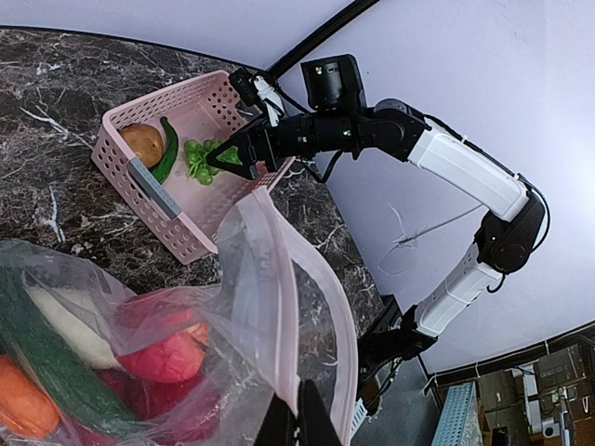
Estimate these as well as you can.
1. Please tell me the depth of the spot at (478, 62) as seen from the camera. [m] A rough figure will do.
Estimated at 0.59 meters.
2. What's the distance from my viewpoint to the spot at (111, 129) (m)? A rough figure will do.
The depth is 0.30 meters.
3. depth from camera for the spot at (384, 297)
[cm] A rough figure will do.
The camera is 82 centimeters from the spot at (384, 297).
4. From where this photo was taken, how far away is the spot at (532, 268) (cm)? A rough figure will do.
The camera is 60 centimeters from the spot at (532, 268).
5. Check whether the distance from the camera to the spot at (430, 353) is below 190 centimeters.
yes
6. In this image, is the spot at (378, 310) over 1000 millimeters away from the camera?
no
